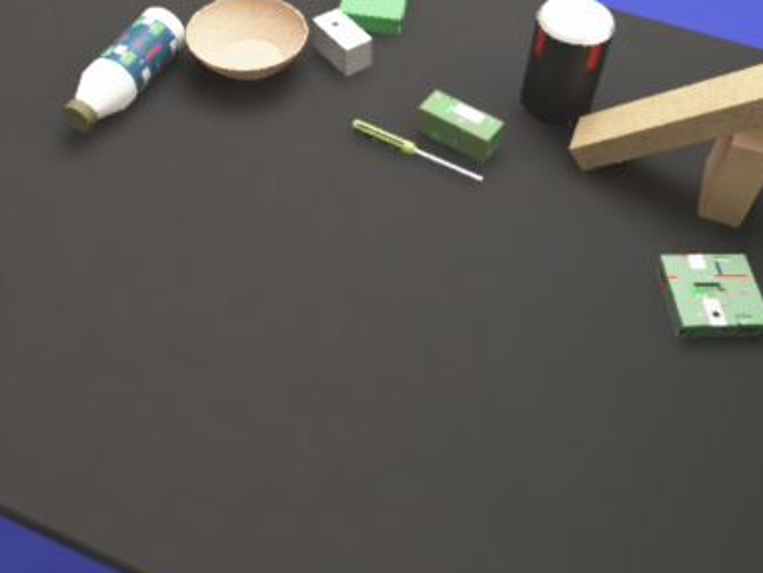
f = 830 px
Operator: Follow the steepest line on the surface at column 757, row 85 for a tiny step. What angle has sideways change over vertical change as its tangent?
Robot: 50 degrees
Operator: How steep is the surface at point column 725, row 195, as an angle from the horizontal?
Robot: 90 degrees
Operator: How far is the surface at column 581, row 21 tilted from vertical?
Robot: 90 degrees
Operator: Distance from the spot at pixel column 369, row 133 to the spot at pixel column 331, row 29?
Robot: 13.6 cm
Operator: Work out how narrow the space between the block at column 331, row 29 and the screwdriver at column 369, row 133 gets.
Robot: 7.6 cm
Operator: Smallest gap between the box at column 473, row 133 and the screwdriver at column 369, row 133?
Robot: 2.3 cm
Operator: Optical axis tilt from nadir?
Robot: 35 degrees
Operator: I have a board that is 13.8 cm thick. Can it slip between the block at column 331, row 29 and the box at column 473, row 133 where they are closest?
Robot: No
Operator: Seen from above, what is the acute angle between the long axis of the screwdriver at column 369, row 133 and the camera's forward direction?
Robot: 62 degrees
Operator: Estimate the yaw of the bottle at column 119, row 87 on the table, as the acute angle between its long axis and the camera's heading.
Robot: 20 degrees
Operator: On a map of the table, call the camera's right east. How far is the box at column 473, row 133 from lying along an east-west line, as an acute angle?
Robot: 35 degrees
